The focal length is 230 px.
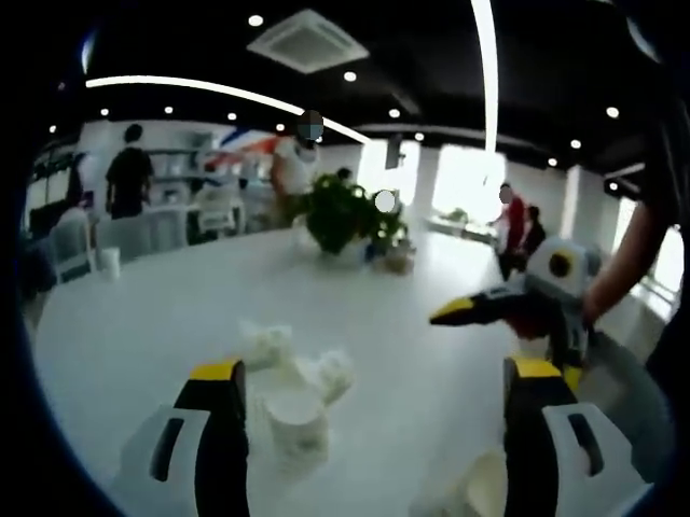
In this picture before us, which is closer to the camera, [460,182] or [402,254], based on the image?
[402,254]

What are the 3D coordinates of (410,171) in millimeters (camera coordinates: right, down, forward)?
(1016, -2274, 5241)

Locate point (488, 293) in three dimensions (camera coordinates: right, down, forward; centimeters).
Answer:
(13.0, 3.1, 22.3)

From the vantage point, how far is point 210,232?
7.452 feet

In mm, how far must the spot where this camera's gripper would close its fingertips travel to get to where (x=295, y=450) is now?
140

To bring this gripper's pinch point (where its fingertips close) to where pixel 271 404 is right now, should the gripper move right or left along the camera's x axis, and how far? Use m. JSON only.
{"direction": "left", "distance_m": 0.081}

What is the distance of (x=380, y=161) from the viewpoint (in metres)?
5.332

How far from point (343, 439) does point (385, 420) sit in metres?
0.060

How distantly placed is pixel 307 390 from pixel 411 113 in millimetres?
5031

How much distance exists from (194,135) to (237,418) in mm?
5413

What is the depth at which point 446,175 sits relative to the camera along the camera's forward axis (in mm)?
4880

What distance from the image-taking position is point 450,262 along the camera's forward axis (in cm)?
102.5

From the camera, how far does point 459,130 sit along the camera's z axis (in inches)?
159.12

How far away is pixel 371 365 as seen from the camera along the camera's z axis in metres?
0.341

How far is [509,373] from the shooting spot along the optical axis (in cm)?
9.5

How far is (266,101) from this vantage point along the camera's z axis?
2849 mm

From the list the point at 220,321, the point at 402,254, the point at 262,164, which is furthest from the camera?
the point at 262,164

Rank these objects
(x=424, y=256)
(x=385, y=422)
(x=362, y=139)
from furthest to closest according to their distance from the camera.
(x=362, y=139) → (x=424, y=256) → (x=385, y=422)

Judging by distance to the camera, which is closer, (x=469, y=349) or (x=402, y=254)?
(x=469, y=349)

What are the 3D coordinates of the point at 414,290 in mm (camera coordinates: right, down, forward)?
(134, 74, 660)

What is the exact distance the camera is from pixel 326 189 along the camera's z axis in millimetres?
675

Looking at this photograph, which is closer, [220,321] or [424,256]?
[220,321]

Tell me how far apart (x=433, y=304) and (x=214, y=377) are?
56.8 centimetres

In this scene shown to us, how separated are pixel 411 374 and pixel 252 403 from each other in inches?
9.38

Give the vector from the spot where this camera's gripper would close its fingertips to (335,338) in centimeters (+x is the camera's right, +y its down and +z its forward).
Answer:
(-5.7, 8.3, 27.4)

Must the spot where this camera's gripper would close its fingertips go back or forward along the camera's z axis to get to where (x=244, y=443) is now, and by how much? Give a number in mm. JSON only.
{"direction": "back", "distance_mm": 71}

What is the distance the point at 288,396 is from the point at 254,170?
216.89 inches
